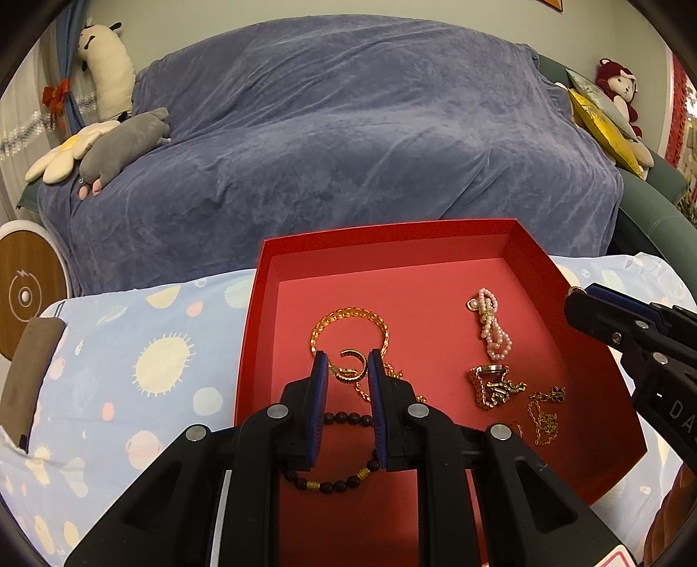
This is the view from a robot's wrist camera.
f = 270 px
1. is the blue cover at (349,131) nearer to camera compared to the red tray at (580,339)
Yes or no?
no
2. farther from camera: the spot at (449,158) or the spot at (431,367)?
the spot at (449,158)
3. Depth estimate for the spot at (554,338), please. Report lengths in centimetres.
about 18.3 cm
